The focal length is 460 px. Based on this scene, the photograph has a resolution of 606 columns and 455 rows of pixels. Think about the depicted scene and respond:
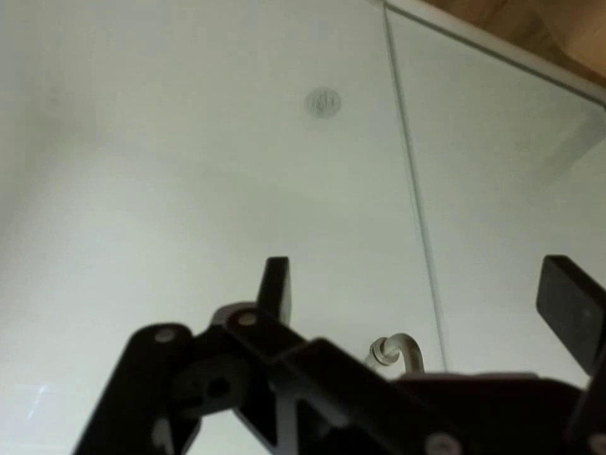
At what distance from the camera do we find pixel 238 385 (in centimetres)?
11.8

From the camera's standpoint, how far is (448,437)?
70 millimetres

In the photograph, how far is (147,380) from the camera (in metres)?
0.10

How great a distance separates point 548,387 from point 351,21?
3.474ft

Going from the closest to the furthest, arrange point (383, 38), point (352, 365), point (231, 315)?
point (352, 365) < point (231, 315) < point (383, 38)

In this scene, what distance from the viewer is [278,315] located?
0.13m

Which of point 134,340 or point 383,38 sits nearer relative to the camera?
point 134,340

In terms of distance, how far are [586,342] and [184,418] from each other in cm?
11.1

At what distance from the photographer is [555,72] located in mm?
1243

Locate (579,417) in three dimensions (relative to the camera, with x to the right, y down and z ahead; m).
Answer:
(0.045, 0.031, 0.073)

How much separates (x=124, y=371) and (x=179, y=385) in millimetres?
13

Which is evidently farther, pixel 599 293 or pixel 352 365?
pixel 599 293

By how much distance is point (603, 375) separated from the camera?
0.281 feet

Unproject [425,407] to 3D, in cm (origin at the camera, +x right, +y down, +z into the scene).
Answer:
(2.0, 3.0, 7.6)

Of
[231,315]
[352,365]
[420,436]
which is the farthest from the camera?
[231,315]

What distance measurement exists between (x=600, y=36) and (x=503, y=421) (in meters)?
0.54

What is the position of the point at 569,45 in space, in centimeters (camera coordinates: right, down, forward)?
(29.2, -19.9, 49.1)

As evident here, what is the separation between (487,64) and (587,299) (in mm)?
1188

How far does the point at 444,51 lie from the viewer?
1.10m

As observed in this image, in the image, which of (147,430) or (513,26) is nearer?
(147,430)

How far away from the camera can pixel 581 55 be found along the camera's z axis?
489 millimetres

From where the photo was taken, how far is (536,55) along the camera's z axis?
122.4 centimetres

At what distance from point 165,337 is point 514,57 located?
52.21 inches
